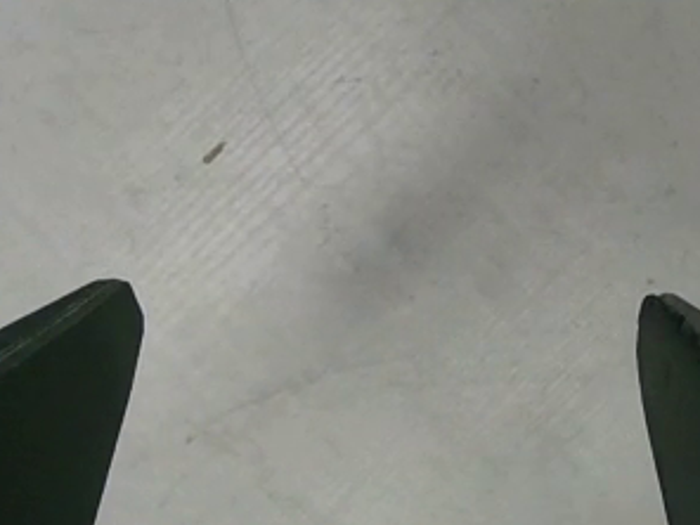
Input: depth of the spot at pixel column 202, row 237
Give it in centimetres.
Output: 39.8 cm
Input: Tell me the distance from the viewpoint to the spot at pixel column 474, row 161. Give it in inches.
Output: 15.3 in
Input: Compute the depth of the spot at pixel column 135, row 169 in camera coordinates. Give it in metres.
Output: 0.396 m
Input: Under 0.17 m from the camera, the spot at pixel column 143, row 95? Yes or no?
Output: no
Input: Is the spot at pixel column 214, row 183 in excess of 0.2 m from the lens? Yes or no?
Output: yes
